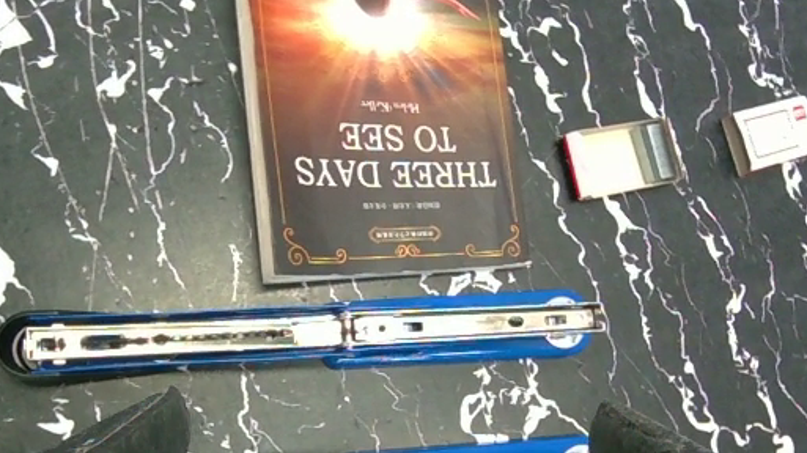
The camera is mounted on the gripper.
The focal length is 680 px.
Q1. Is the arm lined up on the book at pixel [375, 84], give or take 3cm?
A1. no

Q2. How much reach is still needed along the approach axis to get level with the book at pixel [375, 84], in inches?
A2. around 9.2in

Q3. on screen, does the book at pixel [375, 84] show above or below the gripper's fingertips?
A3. above

